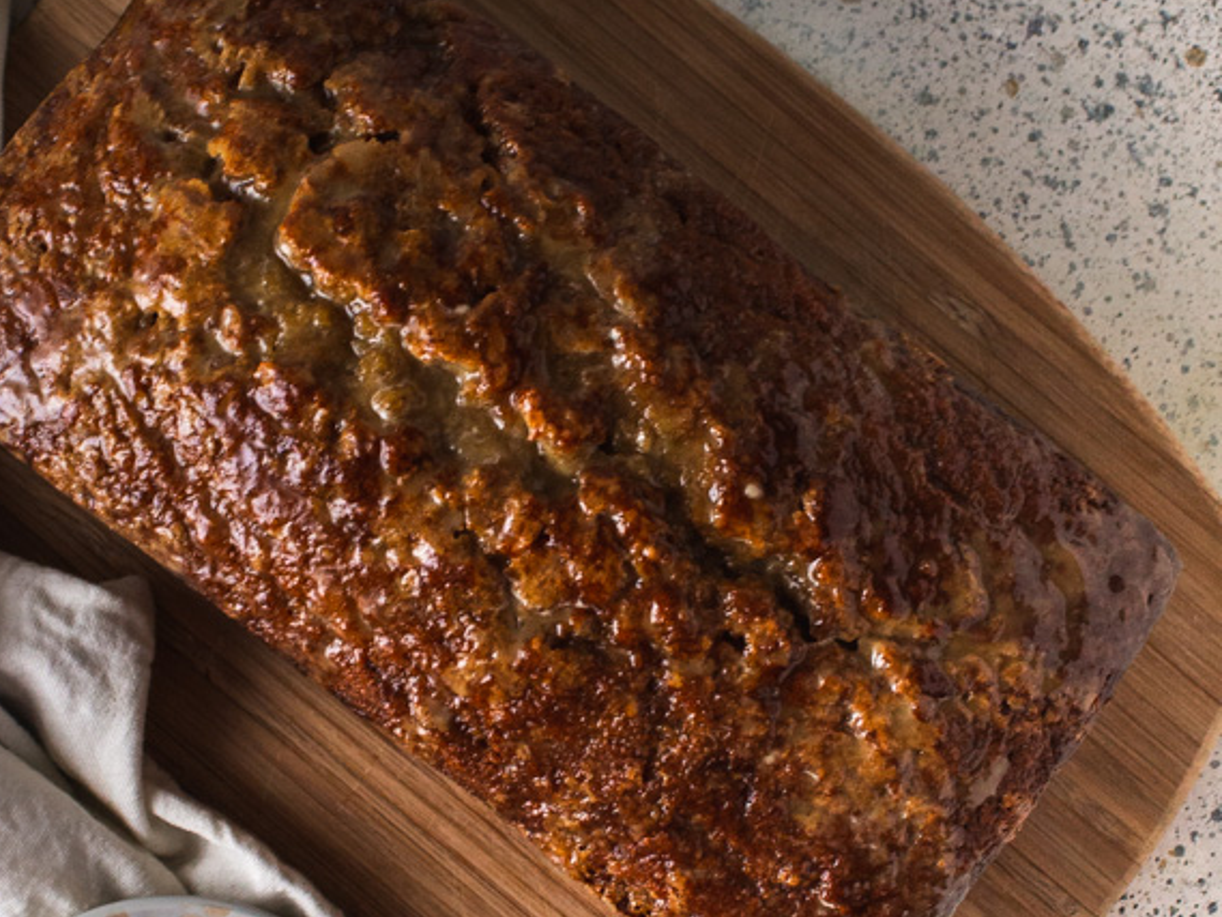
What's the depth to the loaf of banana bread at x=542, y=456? Around 37.6 cm
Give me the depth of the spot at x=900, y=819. Around 37.8 cm
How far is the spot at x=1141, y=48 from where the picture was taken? Around 46.3 cm
